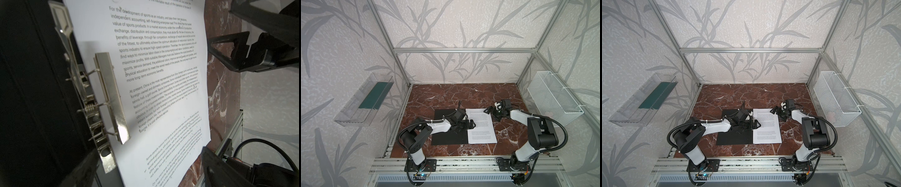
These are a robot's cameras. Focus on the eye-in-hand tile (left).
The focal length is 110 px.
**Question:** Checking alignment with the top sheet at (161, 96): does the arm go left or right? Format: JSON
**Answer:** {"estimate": "right"}

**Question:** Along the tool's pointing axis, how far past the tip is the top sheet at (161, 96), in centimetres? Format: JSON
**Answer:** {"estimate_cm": 6.6}

